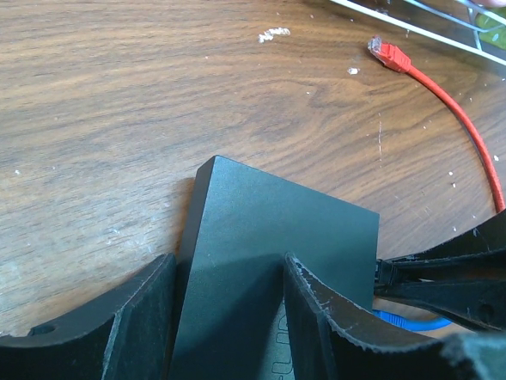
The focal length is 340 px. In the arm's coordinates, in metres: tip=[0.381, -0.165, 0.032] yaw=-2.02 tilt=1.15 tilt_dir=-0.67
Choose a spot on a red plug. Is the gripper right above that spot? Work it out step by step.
Red plug: pixel (387, 53)
Spot straight below the gripper: (231, 264)
Gap right in the image ≈ 0.132 m
Gap up in the image ≈ 0.166 m
Image right, in the arm's axes = (cos(yaw), sin(yaw)) = (cos(-2.02), sin(-2.02)) = (-0.434, -0.901)
Image up, in the arm's axes = (-sin(yaw), cos(yaw)) = (0.901, -0.434)
Move = gap right · image right + gap up · image up = 0.132 · (-0.434, -0.901) + 0.166 · (0.901, -0.434) = (0.092, -0.191) m
New position = tip + move = (0.381, -0.165) + (0.092, -0.191) = (0.473, -0.356) m
Distance to move = √(0.092² + (-0.191)²) = 0.212 m
Lined up (within 0.02 m)? 0.212 ≥ 0.02, so no
